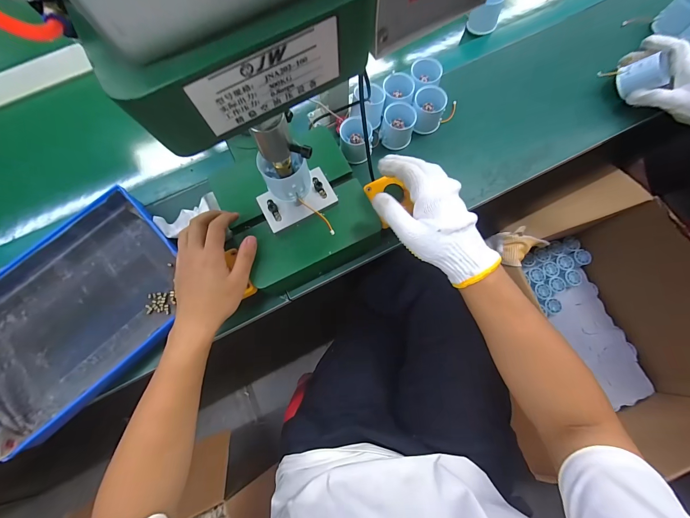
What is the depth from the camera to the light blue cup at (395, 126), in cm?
49.6
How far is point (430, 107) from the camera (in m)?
0.472
